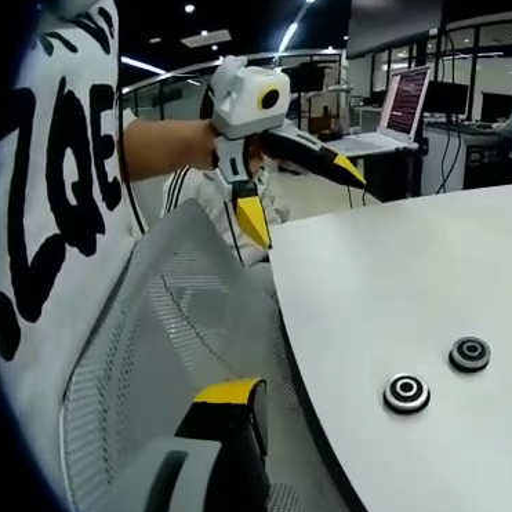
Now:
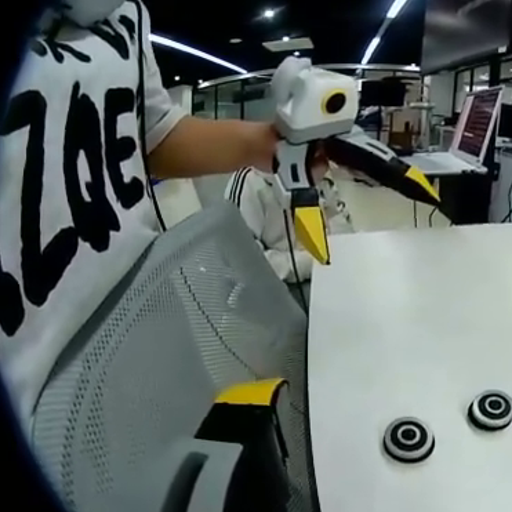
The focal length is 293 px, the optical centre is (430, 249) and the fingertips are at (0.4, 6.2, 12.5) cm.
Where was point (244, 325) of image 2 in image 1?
[220, 320]
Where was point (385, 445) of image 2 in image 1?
[386, 399]
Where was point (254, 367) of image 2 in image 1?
[231, 362]
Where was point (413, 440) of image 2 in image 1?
[411, 392]
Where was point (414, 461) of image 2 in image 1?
[414, 412]
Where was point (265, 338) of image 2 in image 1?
[239, 331]
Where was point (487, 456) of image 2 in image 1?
[475, 397]
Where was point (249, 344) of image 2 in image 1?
[224, 338]
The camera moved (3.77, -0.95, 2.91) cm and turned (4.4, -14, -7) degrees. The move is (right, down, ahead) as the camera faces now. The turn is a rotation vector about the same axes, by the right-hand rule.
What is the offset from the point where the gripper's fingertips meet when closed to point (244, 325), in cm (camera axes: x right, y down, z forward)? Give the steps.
Same point in image 1: (220, 320)
Lens distortion: too large to triangulate
Depth by eye ~ 24.2 cm
Right of the camera ~ -18.5 cm
Down from the camera ~ 7.5 cm
Offset = (right, down, depth) - fingertips = (-18.5, 7.5, 24.2) - (0.4, 6.2, 12.5) = (-18.9, 1.3, 11.7) cm
Would the fingertips close on that exact spot? no
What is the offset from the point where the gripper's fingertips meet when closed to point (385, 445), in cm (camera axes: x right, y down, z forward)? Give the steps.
Same point in image 1: (386, 399)
Lens distortion: noticeable, but triangulation still works here
With the camera's turn undone = (386, 399) rotated by (-4.4, 14, 7) degrees = (438, 424)
Parallax in x = 438 - 385 = 53 px
Pixels from centre = 438 - 430 = 8 px
Depth = (focal length * move right - pixels from centre * move ahead) / parallax = (293 * 3.77 - 8 * 2.91) / 53 = (1104.61 - 23.28) / 53 = 1081.33 / 53 = 20.4 cm
Right of the camera ~ -3.8 cm
Down from the camera ~ 16.4 cm
Offset = (right, down, depth) - fingertips = (-3.8, 16.4, 20.4) - (0.4, 6.2, 12.5) = (-4.2, 10.2, 7.9) cm
Would the fingertips close on that exact spot? no
